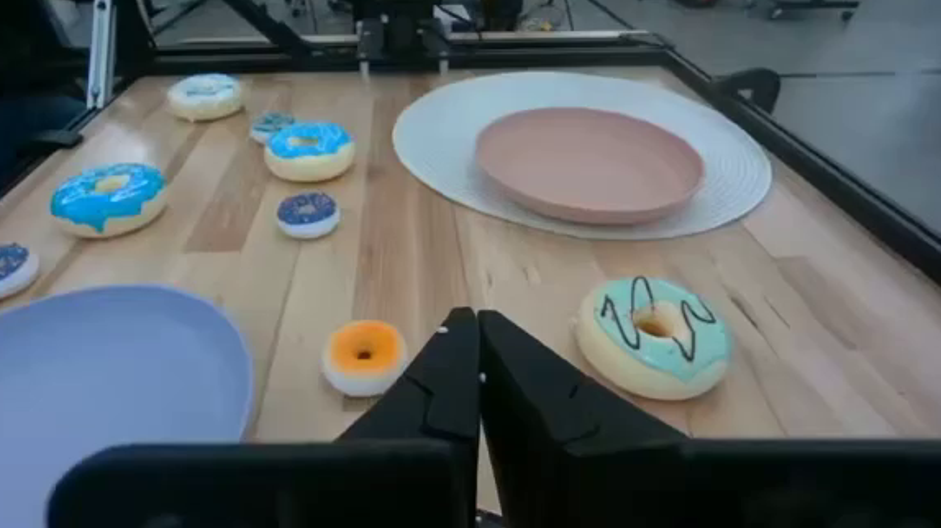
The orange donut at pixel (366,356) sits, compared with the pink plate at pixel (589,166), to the left in the photo.
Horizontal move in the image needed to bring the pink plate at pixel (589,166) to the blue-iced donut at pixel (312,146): left.
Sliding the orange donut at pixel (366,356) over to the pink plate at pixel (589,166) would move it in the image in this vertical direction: up.
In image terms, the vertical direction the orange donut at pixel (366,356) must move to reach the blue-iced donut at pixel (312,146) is up.
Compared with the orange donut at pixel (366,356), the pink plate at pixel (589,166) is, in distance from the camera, farther.
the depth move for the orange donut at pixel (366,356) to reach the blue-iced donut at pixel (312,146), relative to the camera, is farther
